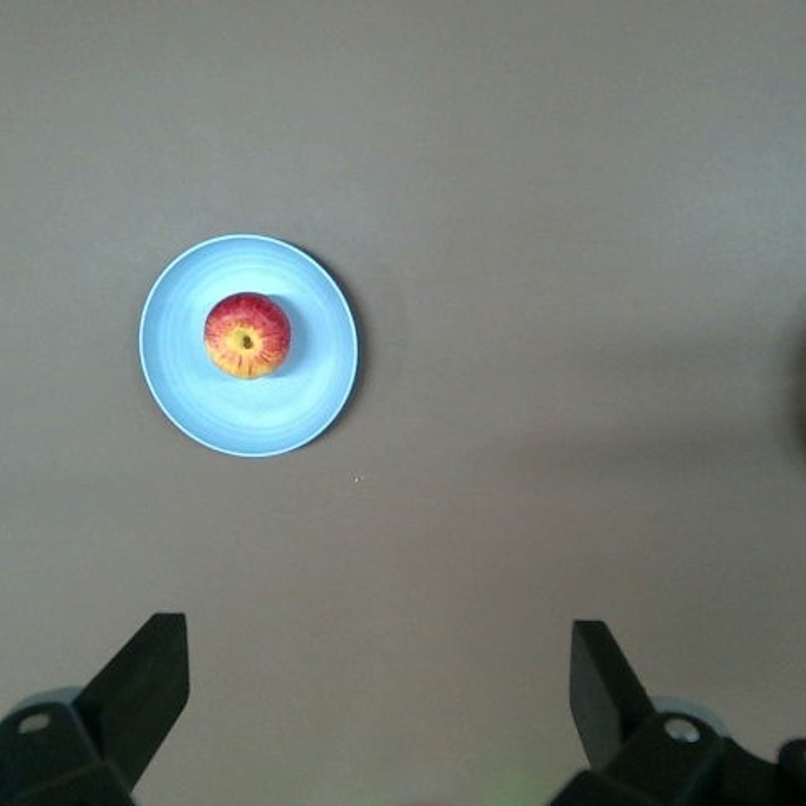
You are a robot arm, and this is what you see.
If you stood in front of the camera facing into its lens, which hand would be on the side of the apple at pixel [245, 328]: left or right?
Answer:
Right.
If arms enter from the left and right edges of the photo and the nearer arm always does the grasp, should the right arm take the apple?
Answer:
No.
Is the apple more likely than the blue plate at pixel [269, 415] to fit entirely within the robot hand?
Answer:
Yes.
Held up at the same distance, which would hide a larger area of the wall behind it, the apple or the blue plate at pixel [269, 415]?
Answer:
The blue plate.
